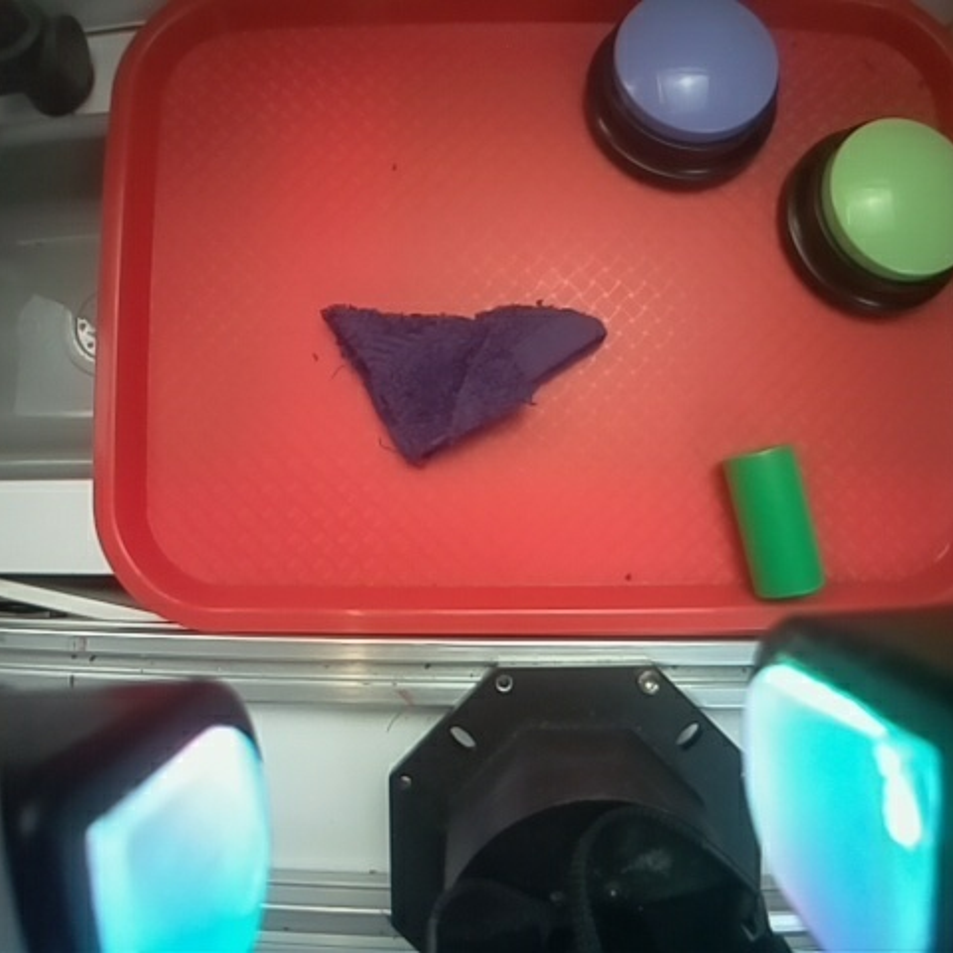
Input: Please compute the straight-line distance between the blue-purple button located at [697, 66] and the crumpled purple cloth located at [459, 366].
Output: ~159 mm
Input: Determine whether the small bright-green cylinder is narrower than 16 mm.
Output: Nope
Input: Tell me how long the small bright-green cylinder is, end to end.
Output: ~63 mm
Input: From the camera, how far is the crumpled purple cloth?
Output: ~269 mm
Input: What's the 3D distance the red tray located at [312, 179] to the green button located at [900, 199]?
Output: ~254 mm
